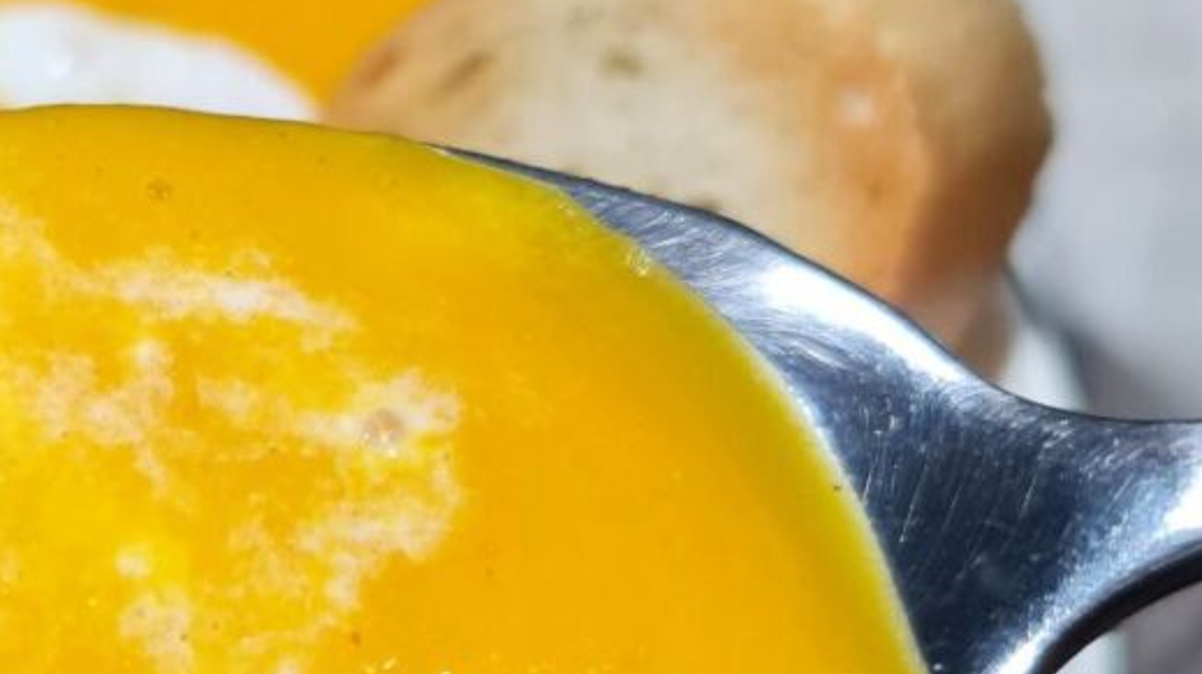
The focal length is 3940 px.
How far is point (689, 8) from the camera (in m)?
0.23
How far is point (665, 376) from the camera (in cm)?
19.3
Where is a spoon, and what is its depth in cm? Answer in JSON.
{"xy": [248, 559], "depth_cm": 18.5}
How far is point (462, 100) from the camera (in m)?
0.23
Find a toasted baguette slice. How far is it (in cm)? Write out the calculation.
Position in the image: (753, 79)
Edge pixels: (406, 19), (1047, 144)
Apparent size = √((1047 − 406)² + (144 − 19)²) = 653 px
Physical size ≈ 3.7 cm
Depth = focal length × physical size ÷ apparent size = 3940 × 3.7 ÷ 653 = 22.3 cm
